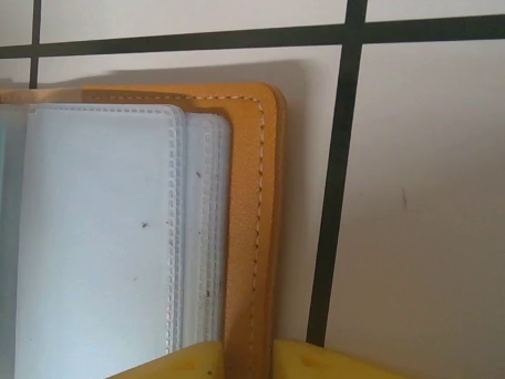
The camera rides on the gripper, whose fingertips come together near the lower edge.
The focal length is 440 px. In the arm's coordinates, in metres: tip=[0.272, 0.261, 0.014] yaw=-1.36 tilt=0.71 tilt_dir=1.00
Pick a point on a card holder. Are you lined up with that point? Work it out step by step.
Card holder: at (96, 251)
Going straight down, the gripper lands at: (249, 362)
Error right in the picture ≈ -0.036 m
Error up in the picture ≈ 0.023 m
Picture right, in the arm's axes = (cos(yaw), sin(yaw)) = (cos(-1.36), sin(-1.36)) = (0.209, -0.978)
Picture up, in the arm's axes = (-sin(yaw), cos(yaw)) = (0.978, 0.209)
Move = error right × picture right + error up × picture up = -0.036 × (0.209, -0.978) + 0.023 × (0.978, 0.209) = (0.015, 0.040) m
New position = tip + move = (0.272, 0.261) + (0.015, 0.040) = (0.287, 0.301) m
Distance to move = √(0.015² + 0.040²) = 0.043 m
Lined up (within 0.02 m)? 0.043 ≥ 0.02, so no
